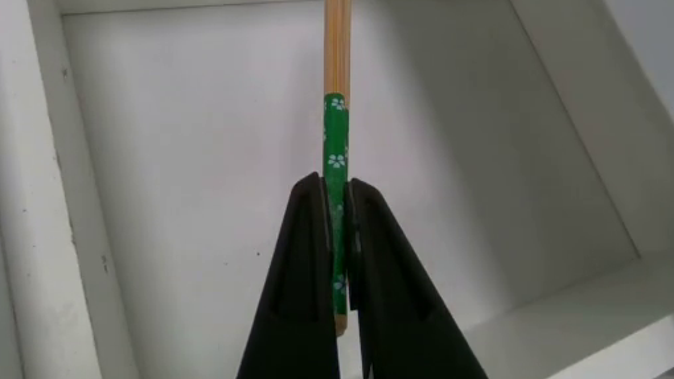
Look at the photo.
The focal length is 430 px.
which farther the surface at (x=605, y=87) or the surface at (x=613, y=378)	surface at (x=605, y=87)
farther from lens, the surface at (x=460, y=247) or the surface at (x=516, y=83)	surface at (x=516, y=83)
the surface at (x=605, y=87) ↔ the surface at (x=516, y=83) distance (cm)	6.7
the surface at (x=613, y=378) / the surface at (x=628, y=215) distance (cm)	25.6
farther target (the surface at (x=628, y=215), the surface at (x=131, y=272))	surface at (x=628, y=215)
